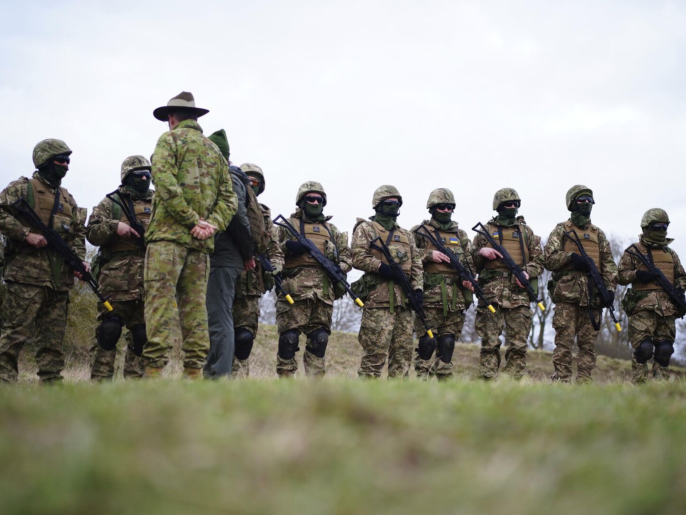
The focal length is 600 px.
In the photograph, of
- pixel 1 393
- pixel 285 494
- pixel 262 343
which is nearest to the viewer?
pixel 285 494

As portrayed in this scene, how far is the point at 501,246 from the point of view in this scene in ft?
34.5

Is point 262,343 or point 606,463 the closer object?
point 606,463

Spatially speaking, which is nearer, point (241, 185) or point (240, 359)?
point (241, 185)

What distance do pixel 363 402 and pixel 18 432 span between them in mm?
1357

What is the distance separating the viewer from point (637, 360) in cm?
1073

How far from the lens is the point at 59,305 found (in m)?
7.15

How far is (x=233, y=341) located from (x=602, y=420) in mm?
3877

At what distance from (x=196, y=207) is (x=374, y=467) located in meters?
4.06

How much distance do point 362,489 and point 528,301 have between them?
9.02 m

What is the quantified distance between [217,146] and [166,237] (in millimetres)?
1326

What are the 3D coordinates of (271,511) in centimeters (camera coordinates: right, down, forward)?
(-19, 67, 156)

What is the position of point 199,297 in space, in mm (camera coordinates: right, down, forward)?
(-1327, 368, 5465)

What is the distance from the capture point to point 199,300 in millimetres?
5461

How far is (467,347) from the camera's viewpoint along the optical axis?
80.7ft

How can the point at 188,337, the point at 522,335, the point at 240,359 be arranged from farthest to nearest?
the point at 522,335 > the point at 240,359 > the point at 188,337

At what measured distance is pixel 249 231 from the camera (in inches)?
247

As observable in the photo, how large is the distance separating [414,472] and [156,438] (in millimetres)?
875

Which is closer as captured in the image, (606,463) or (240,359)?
(606,463)

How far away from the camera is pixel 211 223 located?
5546 millimetres

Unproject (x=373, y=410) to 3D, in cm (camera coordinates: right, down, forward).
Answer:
(12, 63, 248)

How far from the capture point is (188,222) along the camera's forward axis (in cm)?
526

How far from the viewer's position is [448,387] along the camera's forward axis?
12.5ft
